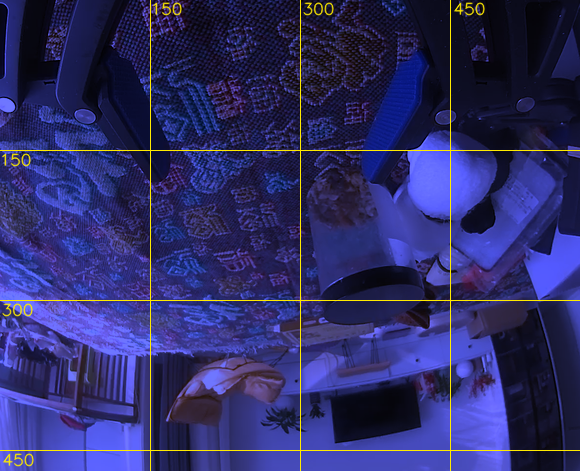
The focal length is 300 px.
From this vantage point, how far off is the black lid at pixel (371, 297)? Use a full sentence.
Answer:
The black lid at pixel (371, 297) appears at a camera distance of 213 millimetres.
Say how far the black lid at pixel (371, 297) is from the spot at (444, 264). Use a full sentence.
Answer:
In the real scene, the black lid at pixel (371, 297) and the spot at (444, 264) are separated by 238 millimetres, point to point.
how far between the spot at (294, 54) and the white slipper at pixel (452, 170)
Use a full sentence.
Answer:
A straight line from the spot at (294, 54) to the white slipper at pixel (452, 170) would be 134 millimetres long.
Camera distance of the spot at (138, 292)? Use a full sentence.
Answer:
The range from the camera to the spot at (138, 292) is 424 millimetres.
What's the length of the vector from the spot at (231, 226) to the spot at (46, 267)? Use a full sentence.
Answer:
The estimated distance from the spot at (46, 267) to the spot at (231, 226) is 300 millimetres.
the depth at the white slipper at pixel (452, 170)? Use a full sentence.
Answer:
By my estimate, the white slipper at pixel (452, 170) is 191 millimetres from the camera.
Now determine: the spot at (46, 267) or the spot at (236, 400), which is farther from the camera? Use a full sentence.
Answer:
For the spot at (46, 267) versus the spot at (236, 400), the deeper object is the spot at (236, 400).
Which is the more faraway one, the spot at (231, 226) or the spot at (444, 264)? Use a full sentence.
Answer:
Of the spot at (231, 226) and the spot at (444, 264), the more distant from the viewpoint is the spot at (444, 264).
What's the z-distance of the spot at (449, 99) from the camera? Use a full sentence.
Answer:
The camera sees the spot at (449, 99) at a depth of 71 millimetres.
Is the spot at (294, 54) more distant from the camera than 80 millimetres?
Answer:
yes
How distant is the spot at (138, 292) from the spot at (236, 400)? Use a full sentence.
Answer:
Measured in 3D, the distance from the spot at (236, 400) to the spot at (138, 292) is 2850 millimetres.
